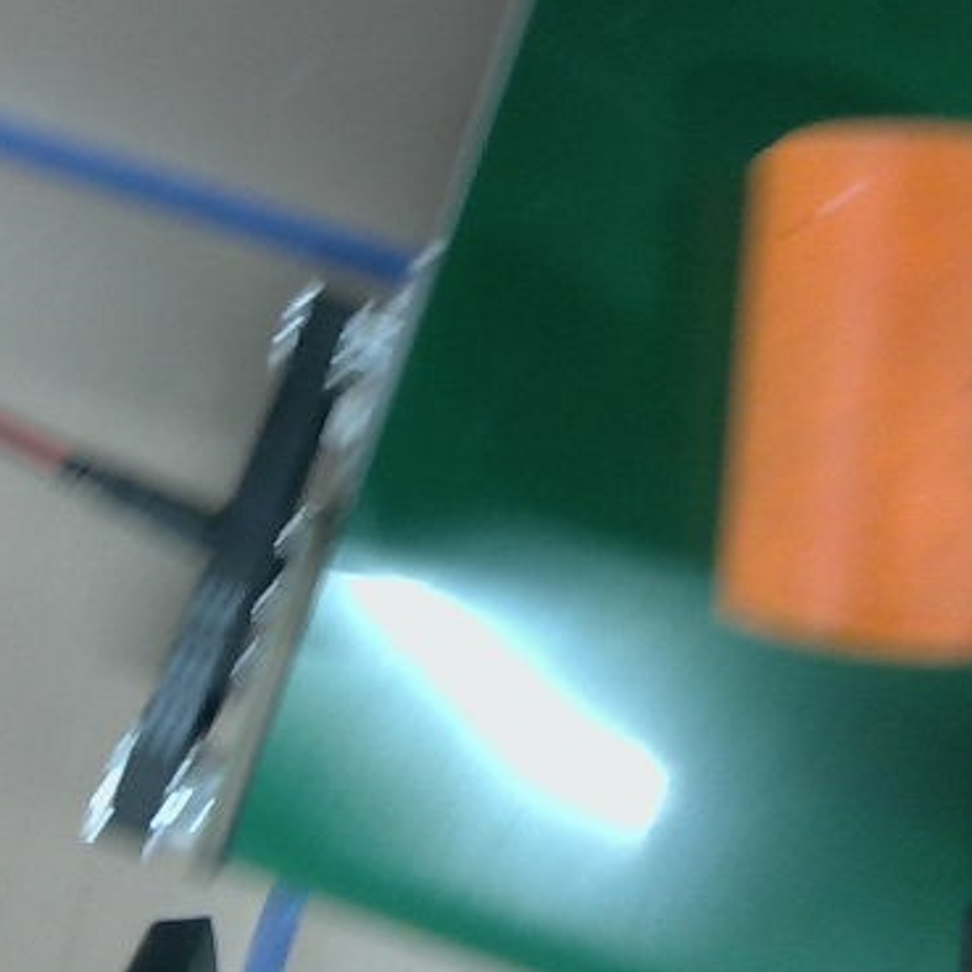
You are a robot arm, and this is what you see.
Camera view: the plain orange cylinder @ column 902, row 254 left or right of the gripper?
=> Right
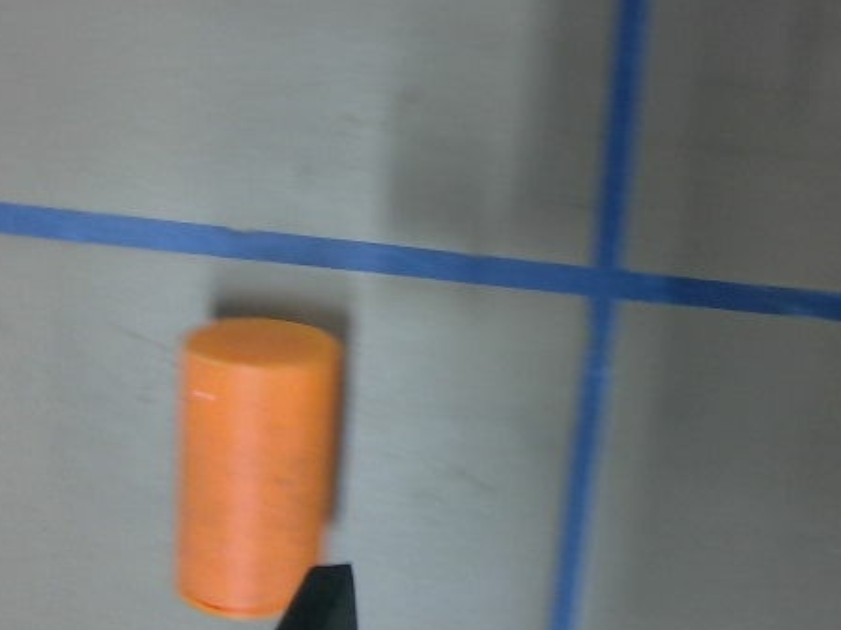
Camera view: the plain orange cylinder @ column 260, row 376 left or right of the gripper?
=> Left
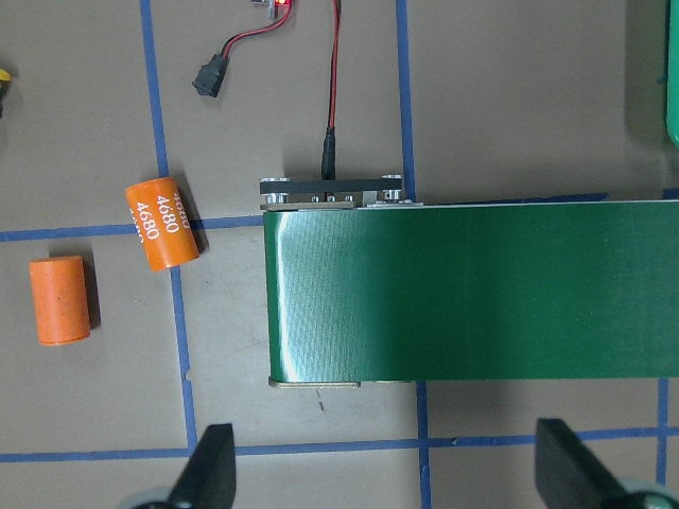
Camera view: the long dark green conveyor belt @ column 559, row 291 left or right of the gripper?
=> Right
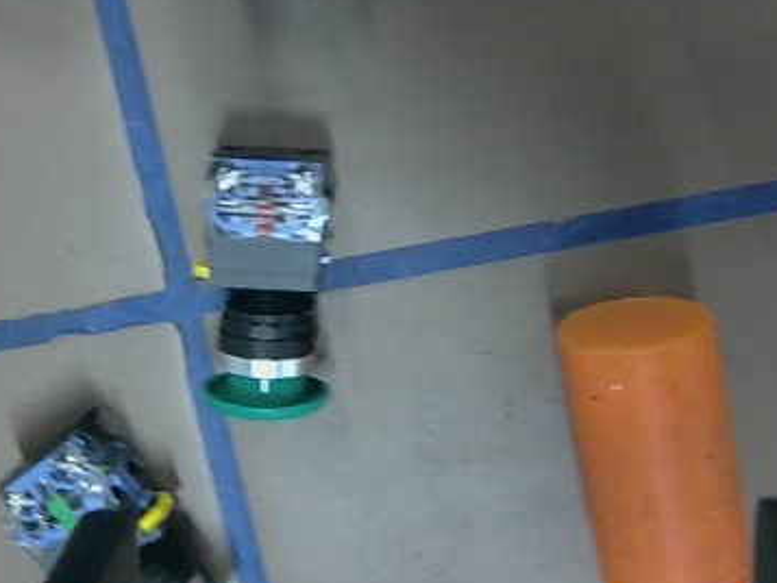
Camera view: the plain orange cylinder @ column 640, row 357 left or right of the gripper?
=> Right
